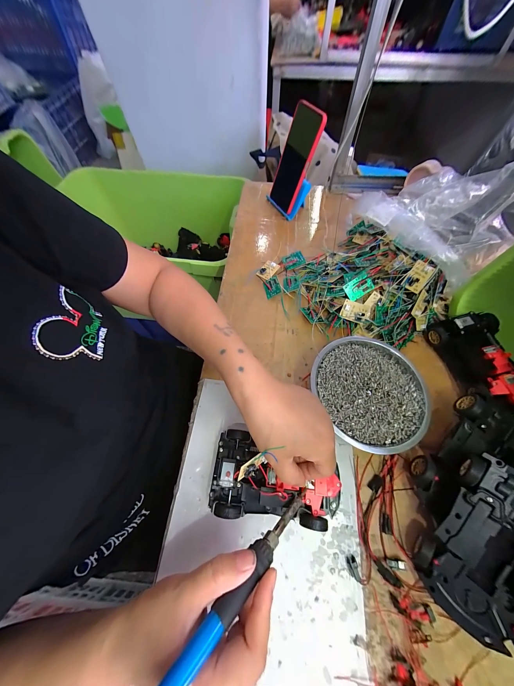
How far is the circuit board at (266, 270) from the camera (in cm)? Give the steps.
Edge pixels: (278, 264), (261, 280)
True size ≈ 4.4 cm
Apparent size = sqrt((278 - 261)^2 + (280 - 264)^2) = 23 px
Focal length ≈ 220 px
Distance from the camera = focal length * true size / apparent size = 220 * 4.4 / 23 = 42.1 cm
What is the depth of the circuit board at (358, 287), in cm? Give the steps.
Edge pixels: (345, 294), (371, 279)
True size ≈ 4.6 cm
Apparent size = sqrt((371 - 345)^2 + (294 - 279)^2) = 30 px
Distance from the camera = focal length * true size / apparent size = 220 * 4.6 / 30 = 33.7 cm
